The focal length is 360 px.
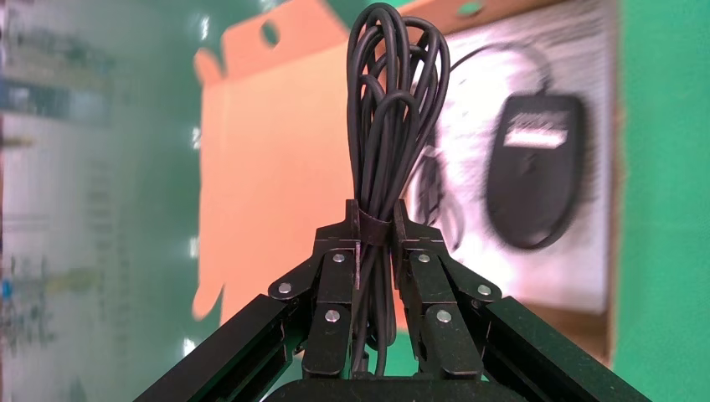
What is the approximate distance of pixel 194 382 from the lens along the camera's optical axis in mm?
76

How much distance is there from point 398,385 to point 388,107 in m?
0.10

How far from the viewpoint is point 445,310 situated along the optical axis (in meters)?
0.09

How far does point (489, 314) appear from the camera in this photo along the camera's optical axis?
9.8 centimetres

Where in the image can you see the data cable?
(389, 126)

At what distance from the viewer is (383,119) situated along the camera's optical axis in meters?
0.14

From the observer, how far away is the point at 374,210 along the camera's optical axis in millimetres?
150

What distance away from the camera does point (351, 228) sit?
0.464 ft

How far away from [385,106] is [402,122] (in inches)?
0.45

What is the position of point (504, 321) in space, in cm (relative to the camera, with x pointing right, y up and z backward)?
(4.0, -3.1, -9.4)

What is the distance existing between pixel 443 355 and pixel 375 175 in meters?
0.08

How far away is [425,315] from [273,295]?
4.3 centimetres

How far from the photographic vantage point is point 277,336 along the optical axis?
9.8cm

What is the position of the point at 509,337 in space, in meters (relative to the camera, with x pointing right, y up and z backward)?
(0.041, -0.035, -0.093)

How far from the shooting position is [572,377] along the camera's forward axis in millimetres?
79
